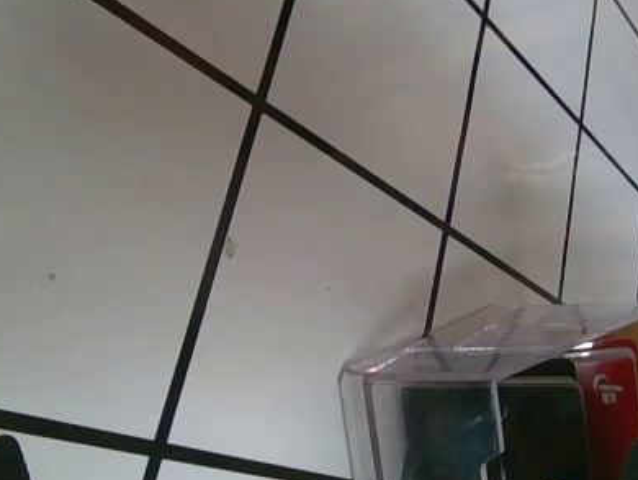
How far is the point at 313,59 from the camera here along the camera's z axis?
0.681ft

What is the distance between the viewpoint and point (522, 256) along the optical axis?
0.295 metres

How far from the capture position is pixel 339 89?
0.216m

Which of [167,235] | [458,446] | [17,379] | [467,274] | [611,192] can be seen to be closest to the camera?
[17,379]

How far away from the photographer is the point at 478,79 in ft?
0.906

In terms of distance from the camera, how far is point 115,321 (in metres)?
0.157

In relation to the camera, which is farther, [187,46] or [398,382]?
[398,382]

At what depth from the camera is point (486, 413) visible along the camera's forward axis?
0.621 ft

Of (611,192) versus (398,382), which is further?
(611,192)

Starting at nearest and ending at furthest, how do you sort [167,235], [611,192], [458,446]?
[167,235] < [458,446] < [611,192]

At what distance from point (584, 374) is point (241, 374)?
4.79 inches

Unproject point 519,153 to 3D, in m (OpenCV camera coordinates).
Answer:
(0.092, -0.040, 0.298)

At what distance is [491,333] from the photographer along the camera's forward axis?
0.806 ft

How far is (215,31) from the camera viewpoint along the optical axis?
181mm

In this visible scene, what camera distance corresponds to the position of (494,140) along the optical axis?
0.930 ft

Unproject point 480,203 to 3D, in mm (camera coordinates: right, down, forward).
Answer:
(68, -15, 272)

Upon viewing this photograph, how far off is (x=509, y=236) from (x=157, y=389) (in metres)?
0.180

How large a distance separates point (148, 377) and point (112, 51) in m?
0.082

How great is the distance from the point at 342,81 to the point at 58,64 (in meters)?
0.097

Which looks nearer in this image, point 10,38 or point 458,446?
point 10,38

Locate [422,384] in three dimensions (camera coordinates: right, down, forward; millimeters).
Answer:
(32, 45, 203)

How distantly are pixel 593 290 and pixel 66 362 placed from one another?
28.6 cm

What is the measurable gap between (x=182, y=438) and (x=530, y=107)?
0.743 ft
